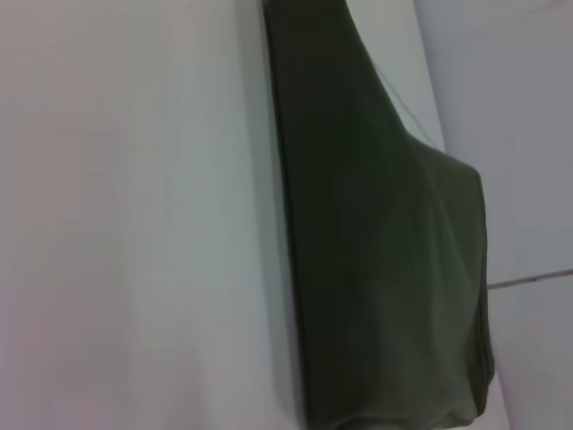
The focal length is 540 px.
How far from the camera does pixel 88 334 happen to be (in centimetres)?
13.9

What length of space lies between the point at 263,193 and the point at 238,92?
48 mm

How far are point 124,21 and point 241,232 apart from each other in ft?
0.291

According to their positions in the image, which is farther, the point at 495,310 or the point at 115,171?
the point at 495,310

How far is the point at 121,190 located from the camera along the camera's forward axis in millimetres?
164

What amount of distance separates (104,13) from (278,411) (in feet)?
0.509

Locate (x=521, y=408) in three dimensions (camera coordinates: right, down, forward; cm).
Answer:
(30.7, 24.3, 70.1)

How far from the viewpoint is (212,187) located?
21.0 centimetres

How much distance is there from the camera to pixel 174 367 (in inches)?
6.46

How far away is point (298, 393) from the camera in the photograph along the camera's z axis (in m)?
0.228

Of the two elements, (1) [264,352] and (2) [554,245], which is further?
(2) [554,245]

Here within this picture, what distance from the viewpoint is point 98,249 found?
15.0 centimetres

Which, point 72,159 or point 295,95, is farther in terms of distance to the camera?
point 295,95

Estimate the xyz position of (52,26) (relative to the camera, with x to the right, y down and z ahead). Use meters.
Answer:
(-0.065, -0.055, 0.157)

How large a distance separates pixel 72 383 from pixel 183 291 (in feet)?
0.171

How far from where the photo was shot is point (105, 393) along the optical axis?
0.139 m

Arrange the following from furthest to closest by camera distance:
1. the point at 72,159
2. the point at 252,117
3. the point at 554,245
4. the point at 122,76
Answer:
the point at 554,245 → the point at 252,117 → the point at 122,76 → the point at 72,159

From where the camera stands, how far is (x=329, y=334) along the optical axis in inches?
9.59

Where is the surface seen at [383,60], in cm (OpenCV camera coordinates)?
(10.7, -16.3, 56.5)

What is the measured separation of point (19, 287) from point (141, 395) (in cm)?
4.6

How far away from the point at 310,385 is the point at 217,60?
14.9cm

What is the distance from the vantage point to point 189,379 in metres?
0.169

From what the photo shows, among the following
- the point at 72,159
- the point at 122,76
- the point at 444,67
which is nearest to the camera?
the point at 72,159
